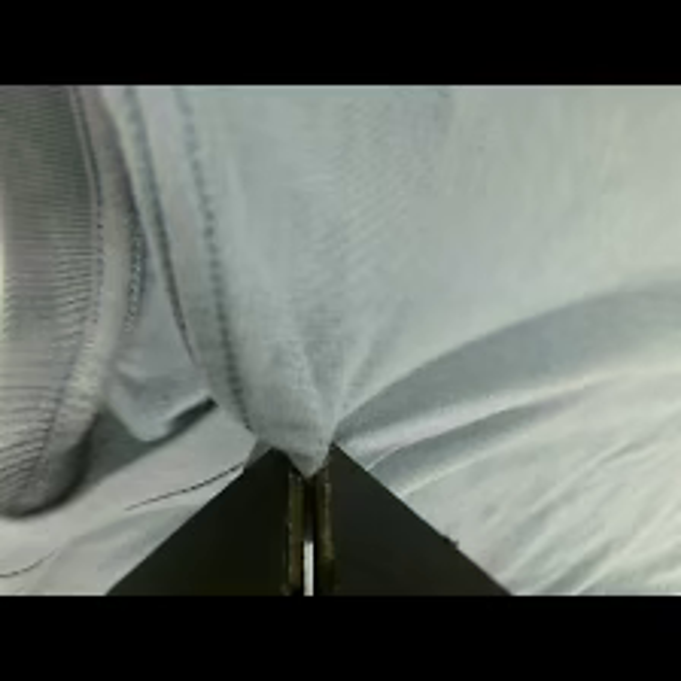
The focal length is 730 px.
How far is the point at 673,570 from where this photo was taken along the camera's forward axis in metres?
0.413

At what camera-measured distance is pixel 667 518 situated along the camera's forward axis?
37.1 cm

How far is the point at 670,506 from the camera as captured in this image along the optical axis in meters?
0.364

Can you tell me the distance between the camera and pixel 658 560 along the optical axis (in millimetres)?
397

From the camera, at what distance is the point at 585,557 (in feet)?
1.175

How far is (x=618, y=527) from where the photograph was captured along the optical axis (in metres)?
0.354

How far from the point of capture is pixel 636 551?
38.0 cm

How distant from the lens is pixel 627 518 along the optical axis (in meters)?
0.352

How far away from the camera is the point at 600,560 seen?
367mm
